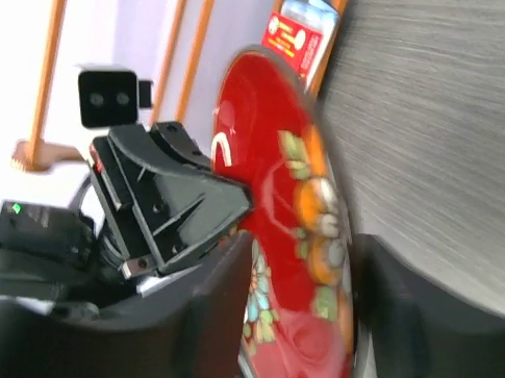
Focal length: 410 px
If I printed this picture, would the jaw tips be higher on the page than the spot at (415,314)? yes
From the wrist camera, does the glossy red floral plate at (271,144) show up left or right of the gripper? left
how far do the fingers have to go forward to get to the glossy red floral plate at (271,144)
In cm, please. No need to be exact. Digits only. 4
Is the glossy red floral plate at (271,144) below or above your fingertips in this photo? above
